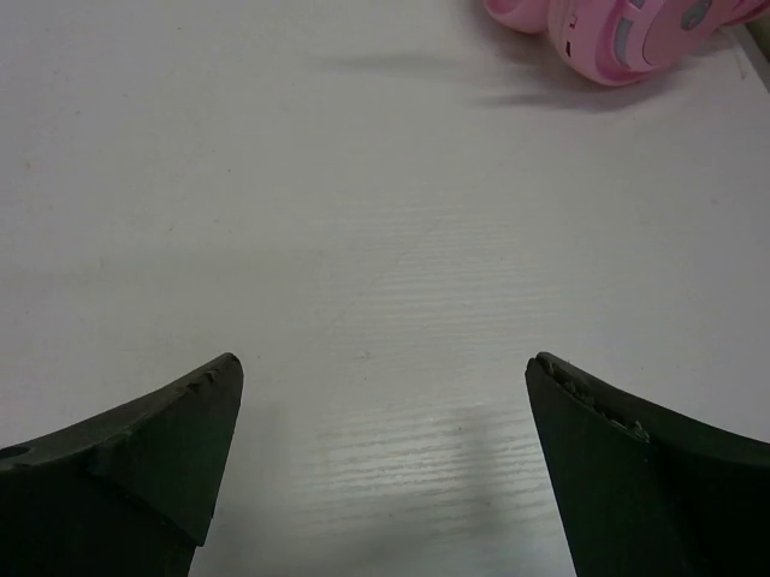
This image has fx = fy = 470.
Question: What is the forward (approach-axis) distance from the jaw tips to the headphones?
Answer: around 0.165 m

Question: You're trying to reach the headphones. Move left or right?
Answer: right

